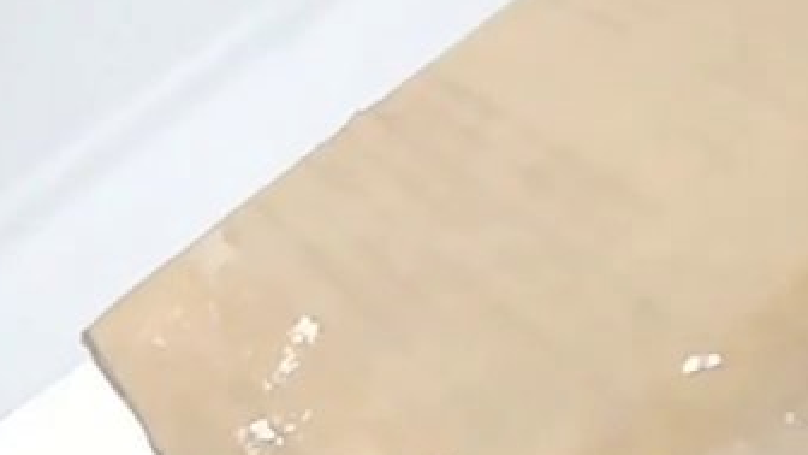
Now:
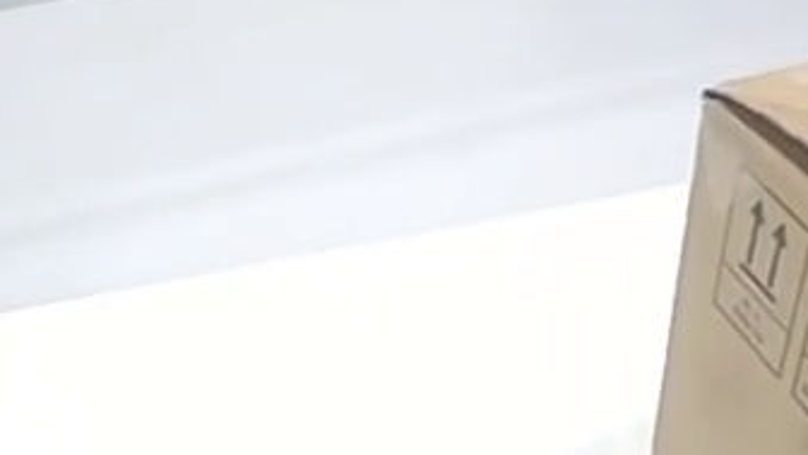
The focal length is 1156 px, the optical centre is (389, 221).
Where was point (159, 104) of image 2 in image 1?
out of view
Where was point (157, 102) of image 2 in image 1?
out of view
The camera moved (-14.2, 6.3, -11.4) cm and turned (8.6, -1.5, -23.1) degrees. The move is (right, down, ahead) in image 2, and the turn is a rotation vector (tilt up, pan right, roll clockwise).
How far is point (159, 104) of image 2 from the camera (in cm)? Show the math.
In image 1: out of view, so can't triangulate
Depth by eye ≈ 182.4 cm
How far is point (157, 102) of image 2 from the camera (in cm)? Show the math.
In image 1: out of view, so can't triangulate
Depth by eye ≈ 183.6 cm
